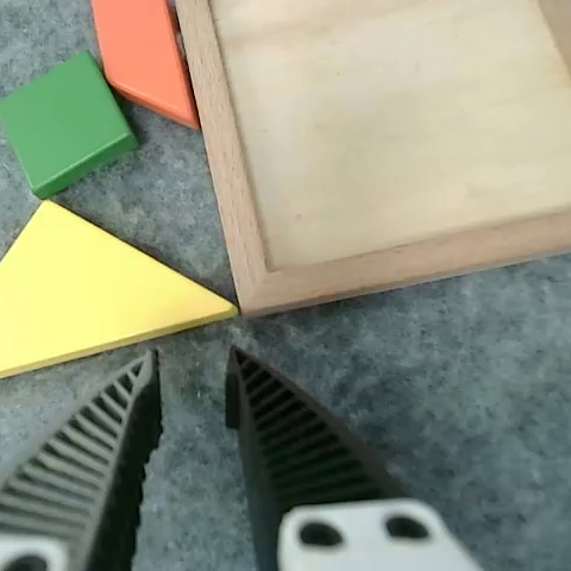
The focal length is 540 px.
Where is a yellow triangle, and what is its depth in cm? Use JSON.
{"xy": [73, 292], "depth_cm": 15.0}
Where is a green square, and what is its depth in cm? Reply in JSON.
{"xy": [64, 125], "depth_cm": 16.2}
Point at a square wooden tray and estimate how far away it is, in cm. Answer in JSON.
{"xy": [397, 143], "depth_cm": 15.5}
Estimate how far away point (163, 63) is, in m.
0.160
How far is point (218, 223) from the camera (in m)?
0.158
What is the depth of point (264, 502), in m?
0.087
